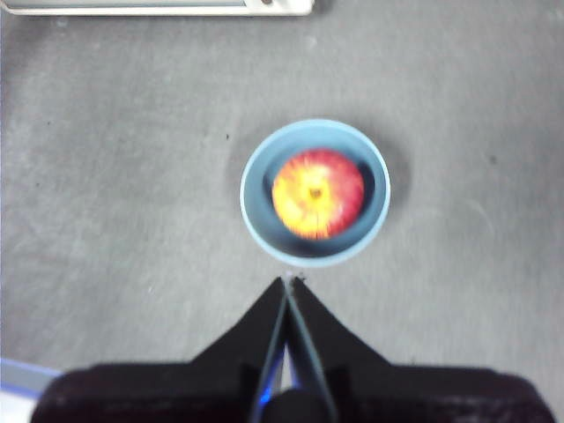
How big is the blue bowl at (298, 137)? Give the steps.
True size ≈ 12.1 cm
Opposite edges: (240, 193), (389, 193)
Size in the image = 389 - 240 = 149 px
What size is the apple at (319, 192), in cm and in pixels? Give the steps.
True size ≈ 7.5 cm
Opposite edges: (286, 226), (351, 160)
Size in the image = √((351 - 286)² + (226 - 160)²) = 93 px
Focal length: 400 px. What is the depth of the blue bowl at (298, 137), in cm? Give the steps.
Depth = focal length × true size / size in the image = 400 × 12.1 / 149 = 32.5 cm
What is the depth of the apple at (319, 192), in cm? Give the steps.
Depth = focal length × true size / size in the image = 400 × 7.5 / 93 = 32.3 cm
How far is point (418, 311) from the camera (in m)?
0.339
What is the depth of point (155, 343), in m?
0.373
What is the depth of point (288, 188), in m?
0.316
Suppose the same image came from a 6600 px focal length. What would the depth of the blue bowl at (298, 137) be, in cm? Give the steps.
Depth = focal length × true size / size in the image = 6600 × 12.1 / 149 = 536.0 cm
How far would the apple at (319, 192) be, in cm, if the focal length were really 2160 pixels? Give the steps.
Depth = focal length × true size / size in the image = 2160 × 7.5 / 93 = 174.2 cm
